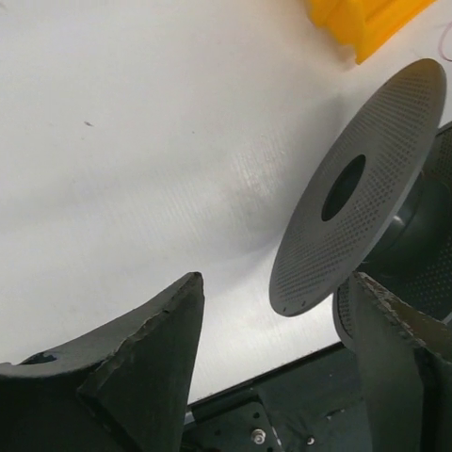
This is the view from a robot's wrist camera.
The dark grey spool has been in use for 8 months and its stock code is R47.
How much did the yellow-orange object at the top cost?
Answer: The photo can't show its price.
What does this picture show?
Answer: A gripper's two dark fingers reach over a pale surface beside a dark grey spool, with part of a yellow-orange object at the top.
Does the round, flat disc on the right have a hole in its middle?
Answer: Yes, there is a hole in the middle of the disc.
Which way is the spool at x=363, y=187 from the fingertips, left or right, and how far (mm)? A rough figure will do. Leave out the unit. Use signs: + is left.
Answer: -49
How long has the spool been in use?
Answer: 8 months
